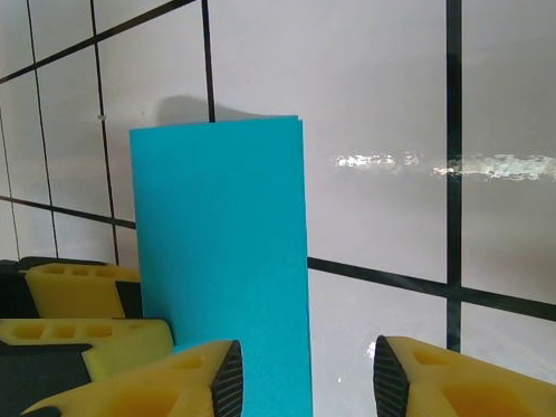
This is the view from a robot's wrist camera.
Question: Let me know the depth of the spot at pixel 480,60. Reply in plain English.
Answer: From where the picture was taken, the spot at pixel 480,60 is about 10.1 cm away.

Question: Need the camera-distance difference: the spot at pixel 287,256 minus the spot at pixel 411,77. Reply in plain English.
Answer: Along the optical axis, the spot at pixel 287,256 is offset behind the spot at pixel 411,77 by 4.1 cm.

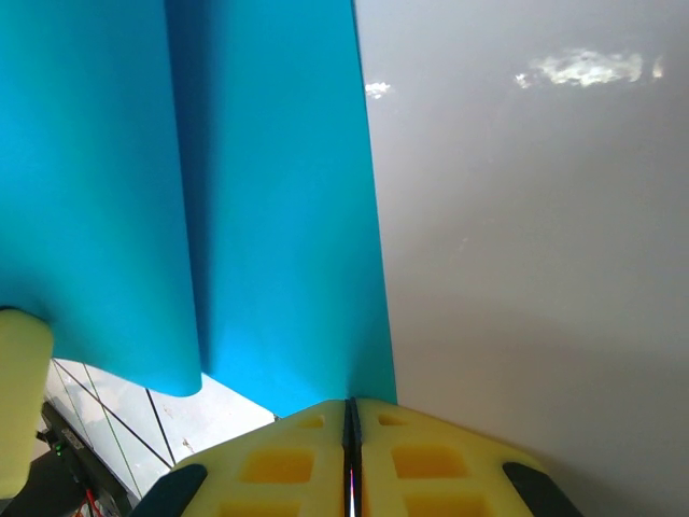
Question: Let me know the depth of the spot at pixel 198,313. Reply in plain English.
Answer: From where the picture was taken, the spot at pixel 198,313 is about 12.6 cm away.

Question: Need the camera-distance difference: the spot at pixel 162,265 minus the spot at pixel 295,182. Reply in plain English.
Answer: Along the optical axis, the spot at pixel 162,265 is offset behind the spot at pixel 295,182 by 2.3 cm.

